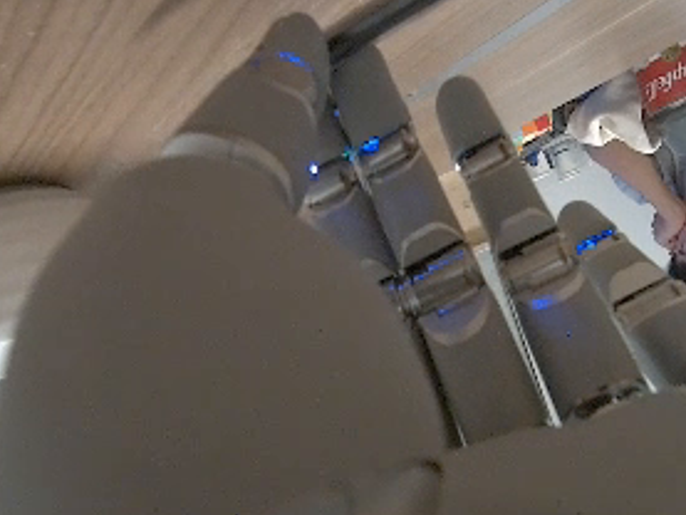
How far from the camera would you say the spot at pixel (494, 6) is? 250 millimetres from the camera.
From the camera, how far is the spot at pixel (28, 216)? Somewhere near 221 millimetres.
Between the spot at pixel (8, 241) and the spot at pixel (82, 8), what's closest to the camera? The nearer one is the spot at pixel (82, 8).
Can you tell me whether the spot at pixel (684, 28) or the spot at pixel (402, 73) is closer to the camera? The spot at pixel (402, 73) is closer to the camera.
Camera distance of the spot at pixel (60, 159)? That's 233 millimetres.
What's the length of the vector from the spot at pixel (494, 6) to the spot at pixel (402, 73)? Roughly 55 millimetres.
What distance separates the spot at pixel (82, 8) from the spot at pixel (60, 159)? Close to 96 millimetres.
